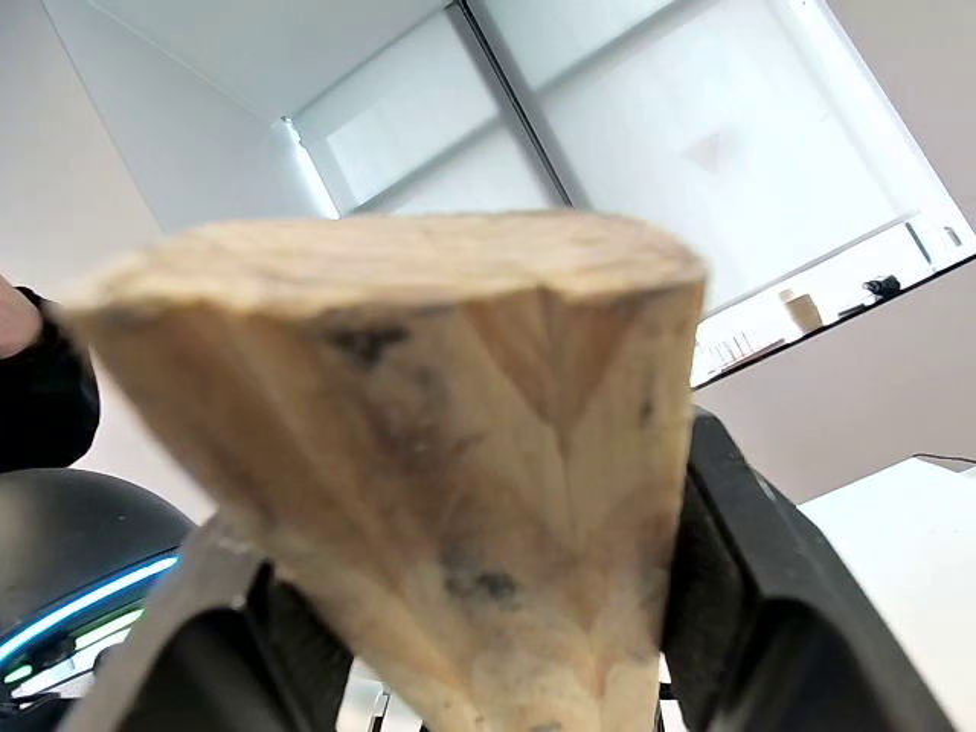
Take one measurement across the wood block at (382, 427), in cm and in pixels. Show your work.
Real span ≈ 6.2 cm
Endpoints: (382, 217), (382, 679)
Span in pixels = 679 - 217 = 462 px
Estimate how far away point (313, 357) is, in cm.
4.4
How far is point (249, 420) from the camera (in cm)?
4.8
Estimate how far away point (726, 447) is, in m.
0.064
